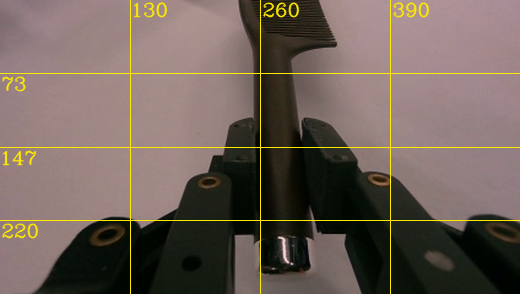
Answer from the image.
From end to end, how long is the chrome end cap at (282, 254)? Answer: About 0.5 inches, I think.
